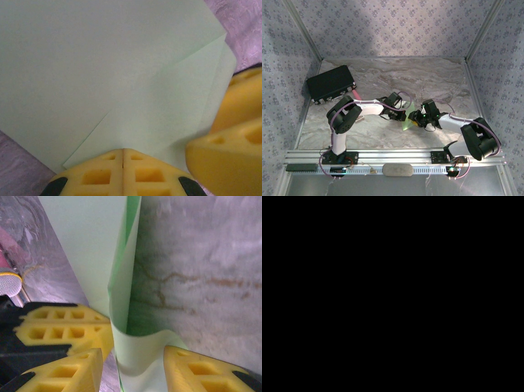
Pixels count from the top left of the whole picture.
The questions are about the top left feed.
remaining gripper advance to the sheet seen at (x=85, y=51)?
0.005 metres from the fingertips.

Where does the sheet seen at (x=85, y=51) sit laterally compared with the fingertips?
Approximately 0.015 metres to the left.

